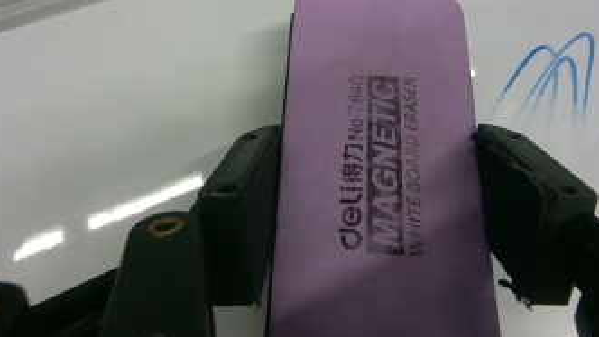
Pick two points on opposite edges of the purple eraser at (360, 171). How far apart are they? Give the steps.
Actual span ≈ 4.4 cm
Edges: (282, 171), (477, 171)
Span in the image = 477 - 282 = 195 px
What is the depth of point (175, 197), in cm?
12.1
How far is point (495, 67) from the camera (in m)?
0.14
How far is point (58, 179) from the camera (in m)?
0.12
